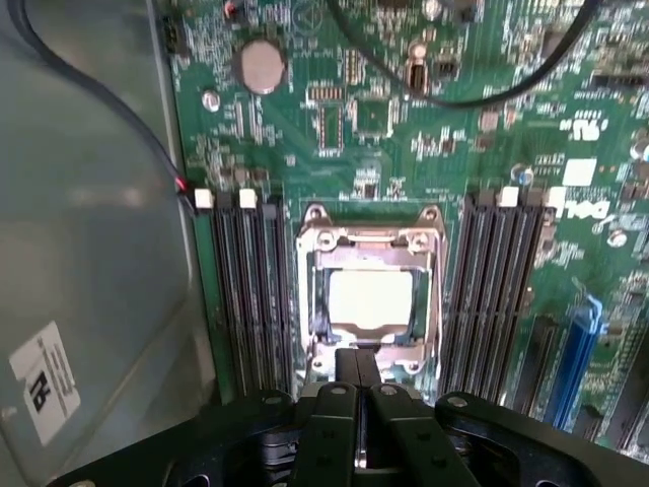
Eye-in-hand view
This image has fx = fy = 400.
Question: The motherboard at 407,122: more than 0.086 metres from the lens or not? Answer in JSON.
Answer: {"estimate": true}

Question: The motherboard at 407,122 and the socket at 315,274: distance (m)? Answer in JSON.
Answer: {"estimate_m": 0.086}

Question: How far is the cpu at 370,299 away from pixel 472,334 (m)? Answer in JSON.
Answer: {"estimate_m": 0.062}

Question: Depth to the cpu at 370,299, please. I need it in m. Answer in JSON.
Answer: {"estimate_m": 0.209}

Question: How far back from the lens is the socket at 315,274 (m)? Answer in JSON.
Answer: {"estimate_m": 0.207}

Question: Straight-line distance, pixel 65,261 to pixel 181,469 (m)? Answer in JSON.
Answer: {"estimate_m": 0.072}

